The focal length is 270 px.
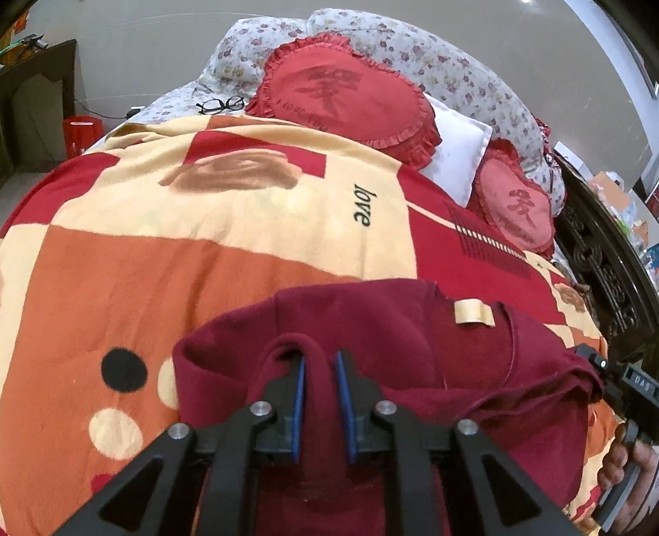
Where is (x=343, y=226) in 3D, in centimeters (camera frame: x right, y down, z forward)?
(1.1, -3.3, 21.1)

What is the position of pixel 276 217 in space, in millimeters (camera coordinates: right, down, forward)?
(-39, -38, 193)

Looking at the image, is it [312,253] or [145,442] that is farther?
[312,253]

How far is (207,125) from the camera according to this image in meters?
0.299

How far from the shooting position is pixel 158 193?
0.617 ft

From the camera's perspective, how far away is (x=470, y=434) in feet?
0.194

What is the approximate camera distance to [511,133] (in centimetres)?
64.4

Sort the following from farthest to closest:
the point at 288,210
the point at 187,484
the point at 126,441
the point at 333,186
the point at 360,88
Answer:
the point at 360,88
the point at 333,186
the point at 288,210
the point at 126,441
the point at 187,484

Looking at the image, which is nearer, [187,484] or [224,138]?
[187,484]

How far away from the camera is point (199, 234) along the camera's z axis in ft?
0.545

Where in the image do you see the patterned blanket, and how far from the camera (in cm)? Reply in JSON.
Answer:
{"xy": [196, 233], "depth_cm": 16.6}

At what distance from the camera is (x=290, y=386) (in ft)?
0.285

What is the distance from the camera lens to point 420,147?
490mm

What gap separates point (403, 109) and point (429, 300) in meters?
0.449

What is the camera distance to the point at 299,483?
76 mm

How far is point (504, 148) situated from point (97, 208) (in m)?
0.976

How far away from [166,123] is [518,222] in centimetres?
86.5

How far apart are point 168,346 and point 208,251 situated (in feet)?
0.218
